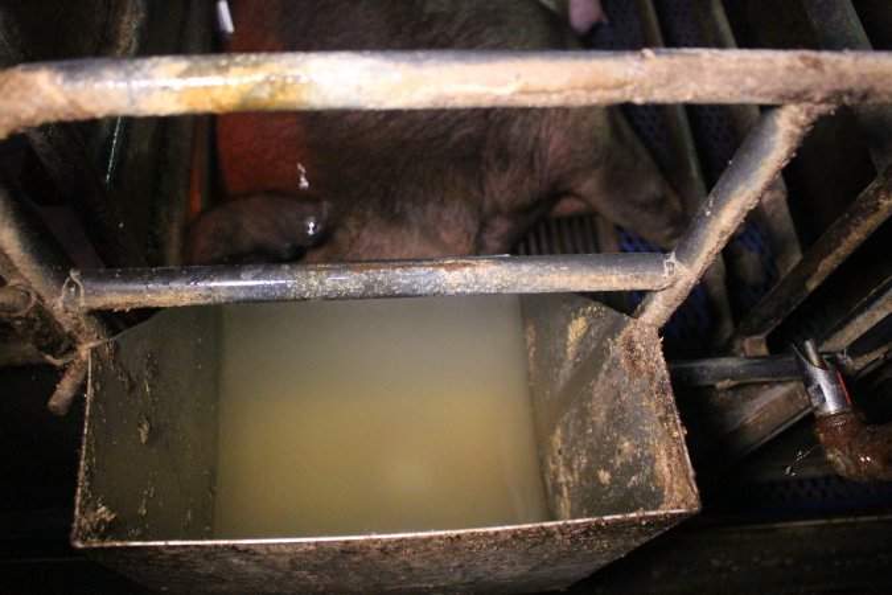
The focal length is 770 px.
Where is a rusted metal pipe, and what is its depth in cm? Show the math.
Location: (361, 280)
Endpoints: (65, 291), (673, 270)
Size in pixels = √((673 − 65)² + (291 − 270)²) = 608 px
True size ≈ 45.0 cm
Depth = focal length × true size ÷ size in pixels = 770 × 45.0 ÷ 608 = 57.0 cm
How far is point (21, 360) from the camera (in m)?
0.722
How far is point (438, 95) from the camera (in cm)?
44.1
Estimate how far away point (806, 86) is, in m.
0.452
